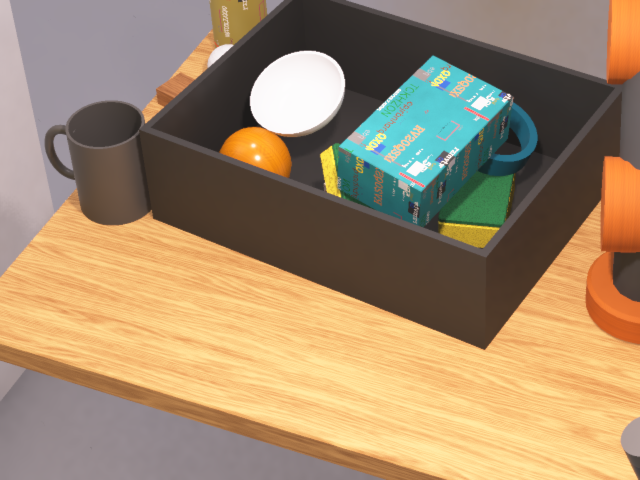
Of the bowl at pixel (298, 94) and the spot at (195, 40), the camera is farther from the spot at (195, 40).
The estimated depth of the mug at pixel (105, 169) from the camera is 1.73 metres.
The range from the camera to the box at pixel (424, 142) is 1.63 metres.
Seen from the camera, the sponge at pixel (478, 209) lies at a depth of 1.71 metres.
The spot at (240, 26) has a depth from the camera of 1.96 metres.
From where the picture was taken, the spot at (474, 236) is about 1.71 metres away.
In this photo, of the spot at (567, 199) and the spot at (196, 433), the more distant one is the spot at (196, 433).
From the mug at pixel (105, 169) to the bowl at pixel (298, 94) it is 0.23 metres.
